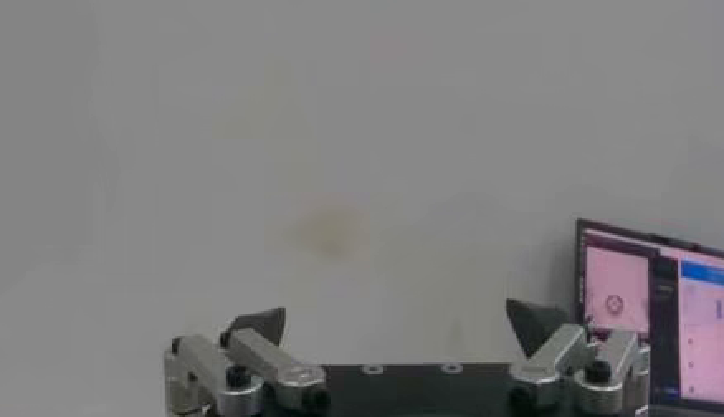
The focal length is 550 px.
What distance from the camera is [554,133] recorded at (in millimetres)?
808

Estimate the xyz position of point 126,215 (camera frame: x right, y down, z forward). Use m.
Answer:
(-0.291, 0.009, 0.684)

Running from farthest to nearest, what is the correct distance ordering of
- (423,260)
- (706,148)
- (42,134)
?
(706,148)
(423,260)
(42,134)

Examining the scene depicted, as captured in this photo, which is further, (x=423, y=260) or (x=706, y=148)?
(x=706, y=148)

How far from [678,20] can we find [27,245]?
38.91 inches

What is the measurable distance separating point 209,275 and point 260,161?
0.16m

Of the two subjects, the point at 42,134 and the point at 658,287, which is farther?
the point at 658,287

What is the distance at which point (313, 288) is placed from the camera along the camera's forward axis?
2.422 ft

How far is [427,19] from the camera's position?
0.76 metres

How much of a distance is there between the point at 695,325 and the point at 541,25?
1.654ft

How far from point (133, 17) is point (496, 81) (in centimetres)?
49.5

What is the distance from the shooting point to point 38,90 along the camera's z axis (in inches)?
25.96

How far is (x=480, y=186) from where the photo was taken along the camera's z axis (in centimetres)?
78.5

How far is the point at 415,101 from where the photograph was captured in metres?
0.76

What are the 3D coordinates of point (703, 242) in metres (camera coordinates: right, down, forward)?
(0.557, 0.055, 0.878)

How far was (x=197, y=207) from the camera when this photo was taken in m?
0.70

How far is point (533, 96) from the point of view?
0.80m

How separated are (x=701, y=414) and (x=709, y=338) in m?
0.12

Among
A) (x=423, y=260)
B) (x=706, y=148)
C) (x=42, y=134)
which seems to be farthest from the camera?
(x=706, y=148)

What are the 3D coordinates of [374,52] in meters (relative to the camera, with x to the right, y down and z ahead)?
(0.017, -0.214, 0.742)

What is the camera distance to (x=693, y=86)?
0.86 m

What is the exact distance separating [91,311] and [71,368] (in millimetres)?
70
